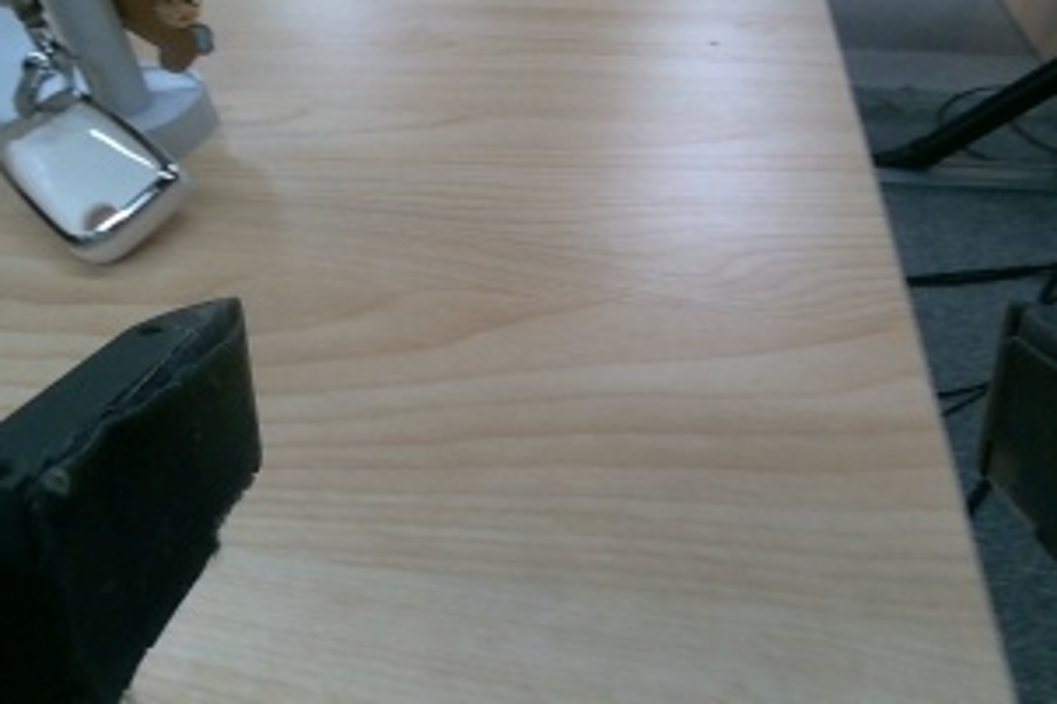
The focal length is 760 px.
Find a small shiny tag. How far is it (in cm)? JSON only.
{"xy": [106, 187], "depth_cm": 23.8}
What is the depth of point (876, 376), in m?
0.20
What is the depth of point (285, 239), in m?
0.25
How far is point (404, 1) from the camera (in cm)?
37.8
